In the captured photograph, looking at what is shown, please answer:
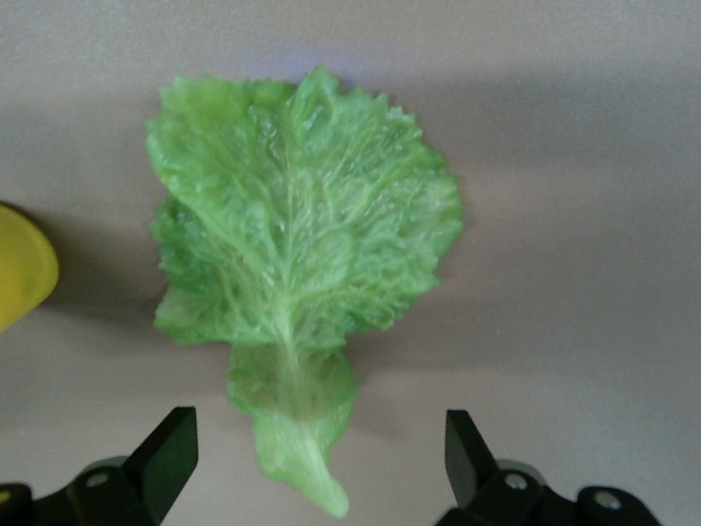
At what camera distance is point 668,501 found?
24.4 cm

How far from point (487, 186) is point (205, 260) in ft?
0.380

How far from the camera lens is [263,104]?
14.8 centimetres

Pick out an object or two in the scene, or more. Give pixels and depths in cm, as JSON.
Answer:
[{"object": "lettuce leaf", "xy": [297, 289], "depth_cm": 15.7}]

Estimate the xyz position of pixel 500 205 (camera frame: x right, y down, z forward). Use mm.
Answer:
(58, -24, 168)

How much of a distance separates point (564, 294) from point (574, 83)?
86mm

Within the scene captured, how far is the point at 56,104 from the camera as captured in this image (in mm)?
150

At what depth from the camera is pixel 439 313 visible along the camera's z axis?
189 millimetres

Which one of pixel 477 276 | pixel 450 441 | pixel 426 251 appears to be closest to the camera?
pixel 450 441

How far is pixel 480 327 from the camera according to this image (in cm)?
19.1

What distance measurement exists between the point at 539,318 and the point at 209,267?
14.5 centimetres

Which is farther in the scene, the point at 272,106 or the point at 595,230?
the point at 595,230

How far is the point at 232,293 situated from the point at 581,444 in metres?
0.197

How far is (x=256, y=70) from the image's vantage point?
0.146 metres

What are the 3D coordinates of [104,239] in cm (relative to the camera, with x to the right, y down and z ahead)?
(-10.1, -1.0, 17.2)

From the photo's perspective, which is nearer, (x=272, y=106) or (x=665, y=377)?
(x=272, y=106)

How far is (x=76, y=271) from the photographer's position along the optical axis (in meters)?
0.178

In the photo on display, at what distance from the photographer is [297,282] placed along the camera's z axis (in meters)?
0.156
